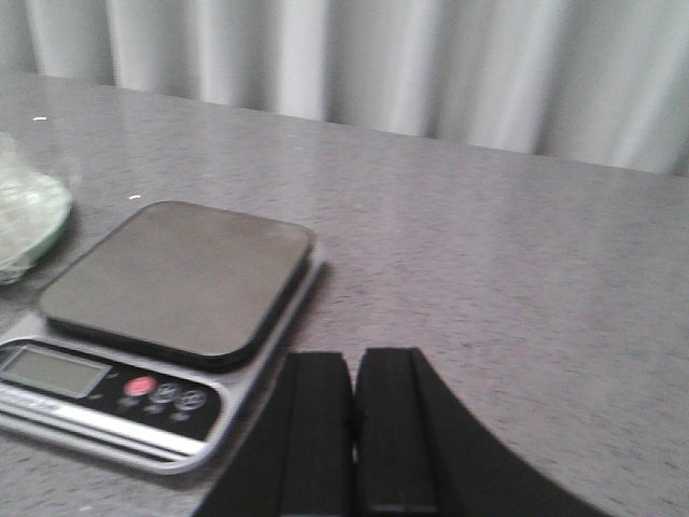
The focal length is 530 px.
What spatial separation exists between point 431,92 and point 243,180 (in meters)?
0.26

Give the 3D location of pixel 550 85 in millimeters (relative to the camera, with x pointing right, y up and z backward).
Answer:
(236, 181, -602)

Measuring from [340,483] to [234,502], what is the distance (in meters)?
0.01

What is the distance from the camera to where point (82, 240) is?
1.398ft

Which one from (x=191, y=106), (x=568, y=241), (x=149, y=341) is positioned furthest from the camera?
(x=191, y=106)

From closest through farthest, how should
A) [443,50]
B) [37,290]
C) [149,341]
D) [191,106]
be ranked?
[149,341] → [37,290] → [443,50] → [191,106]

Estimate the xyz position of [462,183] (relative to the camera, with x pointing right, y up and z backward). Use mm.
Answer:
(127, 65, -555)

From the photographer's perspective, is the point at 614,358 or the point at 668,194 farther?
the point at 668,194

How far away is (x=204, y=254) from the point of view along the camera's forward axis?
359mm

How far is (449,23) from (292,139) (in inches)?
8.70

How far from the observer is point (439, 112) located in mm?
661

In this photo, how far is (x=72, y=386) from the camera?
0.914ft

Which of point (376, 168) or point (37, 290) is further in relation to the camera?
point (376, 168)

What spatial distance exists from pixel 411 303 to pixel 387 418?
0.983ft

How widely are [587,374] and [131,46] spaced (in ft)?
2.21

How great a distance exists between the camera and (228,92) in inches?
28.01

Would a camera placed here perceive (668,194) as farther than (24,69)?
No

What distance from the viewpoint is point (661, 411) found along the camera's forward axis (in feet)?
1.03

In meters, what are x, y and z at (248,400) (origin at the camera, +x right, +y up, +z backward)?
(-0.053, -0.087, -0.302)

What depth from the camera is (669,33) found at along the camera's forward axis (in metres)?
0.55

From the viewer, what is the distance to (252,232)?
384 mm

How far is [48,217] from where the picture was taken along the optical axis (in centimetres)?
42.8

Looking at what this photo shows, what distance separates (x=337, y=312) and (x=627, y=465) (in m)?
0.19
